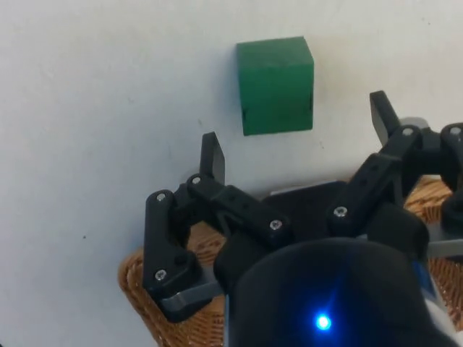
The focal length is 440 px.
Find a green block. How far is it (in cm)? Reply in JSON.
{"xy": [275, 68], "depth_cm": 28.1}
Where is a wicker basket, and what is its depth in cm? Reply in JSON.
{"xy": [203, 330], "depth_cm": 46.9}
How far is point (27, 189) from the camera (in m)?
0.393
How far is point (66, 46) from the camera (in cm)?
32.1
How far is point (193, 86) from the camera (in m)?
0.340
